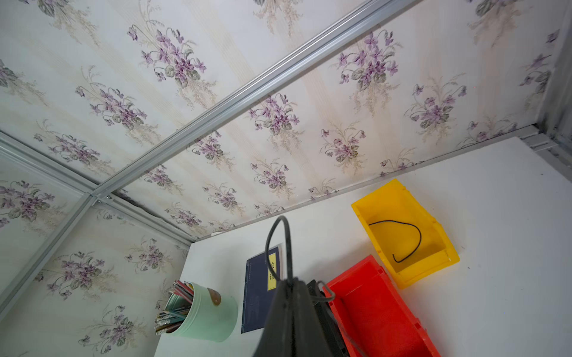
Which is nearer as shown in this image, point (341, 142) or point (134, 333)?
point (341, 142)

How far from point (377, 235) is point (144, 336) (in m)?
0.811

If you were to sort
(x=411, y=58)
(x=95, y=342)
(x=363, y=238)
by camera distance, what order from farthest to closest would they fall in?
(x=95, y=342) → (x=363, y=238) → (x=411, y=58)

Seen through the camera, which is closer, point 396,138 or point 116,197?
point 396,138

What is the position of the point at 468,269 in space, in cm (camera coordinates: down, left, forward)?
(16.3, -33.9, 37.5)

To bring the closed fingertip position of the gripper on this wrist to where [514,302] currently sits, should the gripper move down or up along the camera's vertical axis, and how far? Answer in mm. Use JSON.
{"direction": "down", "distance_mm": 139}

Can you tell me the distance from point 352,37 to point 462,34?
0.219m

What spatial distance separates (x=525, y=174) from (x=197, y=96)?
28.50 inches

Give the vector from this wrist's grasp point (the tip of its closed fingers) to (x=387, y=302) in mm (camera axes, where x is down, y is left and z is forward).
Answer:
(186, -202, 312)

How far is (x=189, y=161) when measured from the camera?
610mm

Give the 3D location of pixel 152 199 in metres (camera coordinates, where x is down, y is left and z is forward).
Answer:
(0.077, 0.498, 0.738)

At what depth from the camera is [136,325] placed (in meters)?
0.664

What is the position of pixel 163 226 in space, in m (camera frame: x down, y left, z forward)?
(0.188, 0.505, 0.813)

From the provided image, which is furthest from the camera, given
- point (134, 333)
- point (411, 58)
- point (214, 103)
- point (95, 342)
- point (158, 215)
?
point (158, 215)

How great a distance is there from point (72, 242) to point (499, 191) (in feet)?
3.632

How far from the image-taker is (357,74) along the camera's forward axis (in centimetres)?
42.5

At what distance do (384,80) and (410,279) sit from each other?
0.381m

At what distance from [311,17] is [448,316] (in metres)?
0.553

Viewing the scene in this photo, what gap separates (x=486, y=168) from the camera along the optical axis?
0.458 metres

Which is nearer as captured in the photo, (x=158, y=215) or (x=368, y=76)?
(x=368, y=76)

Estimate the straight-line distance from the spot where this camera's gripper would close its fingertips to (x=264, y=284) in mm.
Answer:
527

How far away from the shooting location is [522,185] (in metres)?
0.407

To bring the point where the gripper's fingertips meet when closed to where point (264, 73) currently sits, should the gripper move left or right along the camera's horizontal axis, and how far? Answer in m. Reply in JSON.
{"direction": "left", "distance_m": 0.048}

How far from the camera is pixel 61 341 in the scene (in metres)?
0.523

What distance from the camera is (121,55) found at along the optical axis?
0.407 meters

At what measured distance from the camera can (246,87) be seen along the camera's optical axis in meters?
0.417

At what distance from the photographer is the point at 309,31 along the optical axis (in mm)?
374
